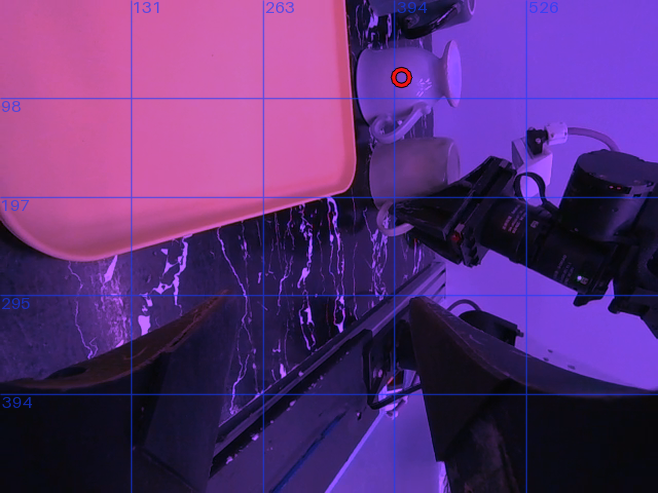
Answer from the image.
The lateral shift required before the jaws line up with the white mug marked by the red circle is 7.3 cm right.
